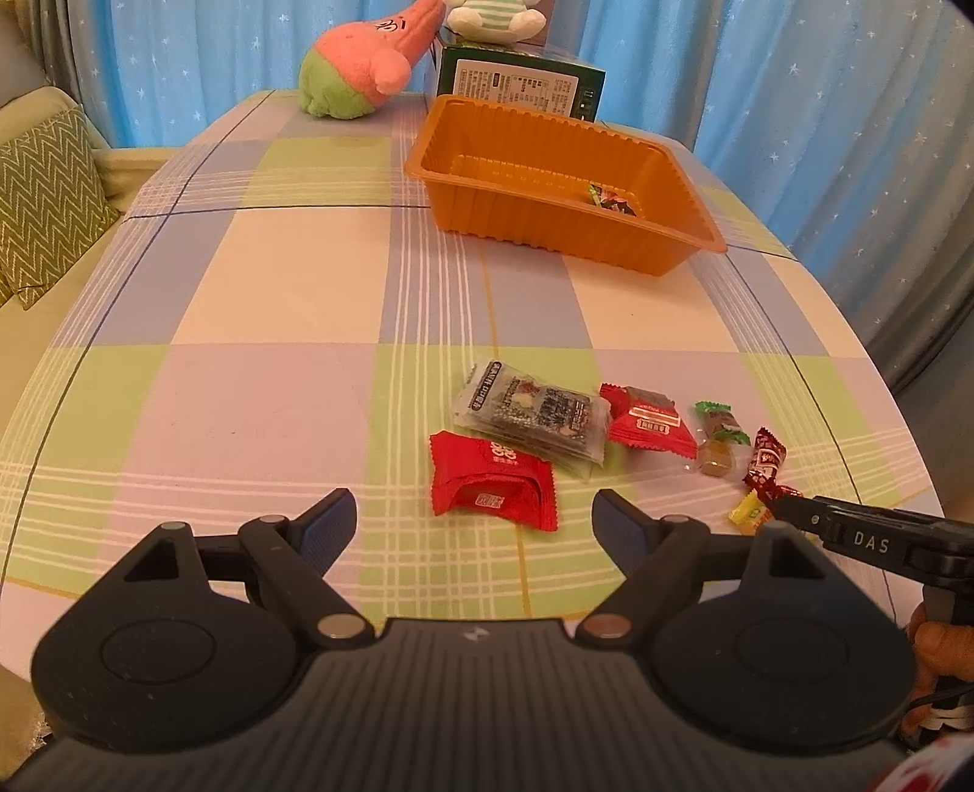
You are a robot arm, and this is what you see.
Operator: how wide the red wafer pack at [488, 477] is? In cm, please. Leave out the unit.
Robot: 3.5
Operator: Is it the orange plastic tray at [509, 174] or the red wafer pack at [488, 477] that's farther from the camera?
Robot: orange plastic tray
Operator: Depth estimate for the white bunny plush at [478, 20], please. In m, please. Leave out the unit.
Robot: 0.405
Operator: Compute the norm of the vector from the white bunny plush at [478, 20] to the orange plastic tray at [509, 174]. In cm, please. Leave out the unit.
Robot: 20.6
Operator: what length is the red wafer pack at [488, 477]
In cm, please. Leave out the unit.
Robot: 6.3
